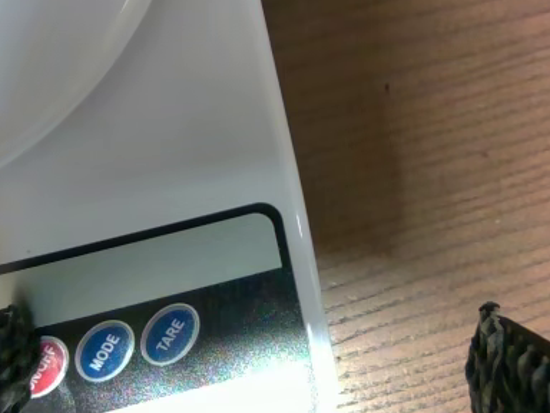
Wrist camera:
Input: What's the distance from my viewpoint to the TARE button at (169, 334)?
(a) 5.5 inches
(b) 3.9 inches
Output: b
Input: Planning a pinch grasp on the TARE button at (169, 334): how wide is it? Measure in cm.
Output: 1.5 centimetres
